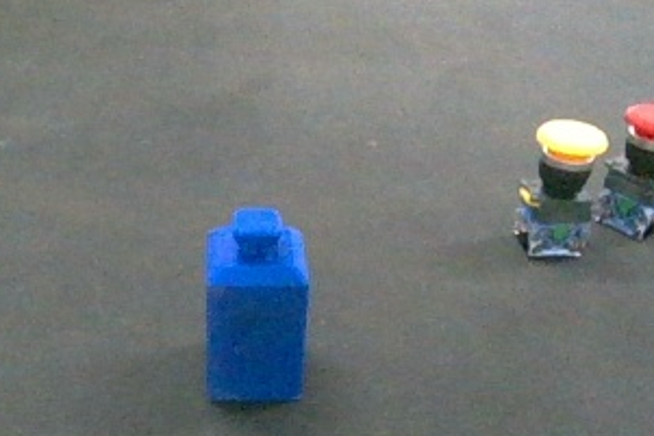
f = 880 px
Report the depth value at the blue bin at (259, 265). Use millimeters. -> ~389 mm
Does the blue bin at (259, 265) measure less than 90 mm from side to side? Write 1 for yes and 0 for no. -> 1
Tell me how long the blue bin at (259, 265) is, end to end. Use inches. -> ~4 in
